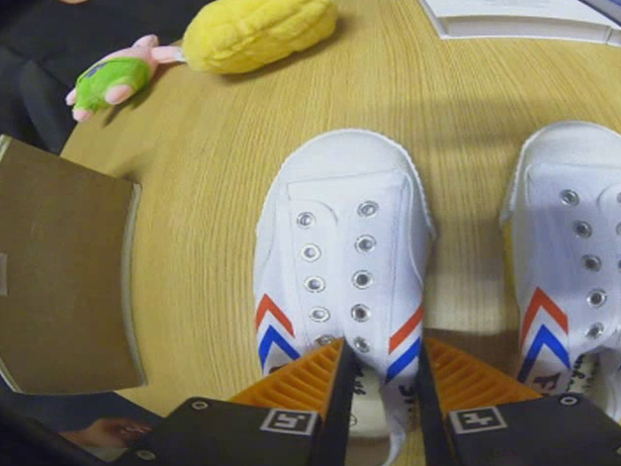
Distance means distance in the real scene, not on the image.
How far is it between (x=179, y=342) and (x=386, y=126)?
0.251 meters

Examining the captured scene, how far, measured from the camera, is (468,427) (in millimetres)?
59

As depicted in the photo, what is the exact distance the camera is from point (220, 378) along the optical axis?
219 millimetres

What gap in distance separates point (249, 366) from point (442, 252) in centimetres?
15.6

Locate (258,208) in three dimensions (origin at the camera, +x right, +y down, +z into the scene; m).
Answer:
(-0.038, -0.020, 0.232)

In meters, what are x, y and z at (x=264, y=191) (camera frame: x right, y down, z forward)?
(-0.034, -0.034, 0.233)

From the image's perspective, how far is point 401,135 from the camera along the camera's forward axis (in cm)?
19.9

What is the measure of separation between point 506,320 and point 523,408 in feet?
0.324

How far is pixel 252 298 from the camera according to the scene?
0.216m

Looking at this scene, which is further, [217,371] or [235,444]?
[217,371]

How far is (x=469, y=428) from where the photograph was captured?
0.193ft

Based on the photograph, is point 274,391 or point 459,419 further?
point 274,391

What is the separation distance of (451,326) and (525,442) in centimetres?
11.6

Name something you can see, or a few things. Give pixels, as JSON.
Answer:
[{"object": "round light-wood table", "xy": [434, 110]}, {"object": "yellow plush corn-shaped toy", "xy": [261, 26]}, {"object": "white open book", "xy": [513, 6]}, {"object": "brown cardboard storage box", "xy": [58, 268]}]

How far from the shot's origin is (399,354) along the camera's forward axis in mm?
123

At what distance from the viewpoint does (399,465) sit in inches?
5.67

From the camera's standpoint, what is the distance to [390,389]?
12.3cm

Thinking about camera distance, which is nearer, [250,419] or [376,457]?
[250,419]
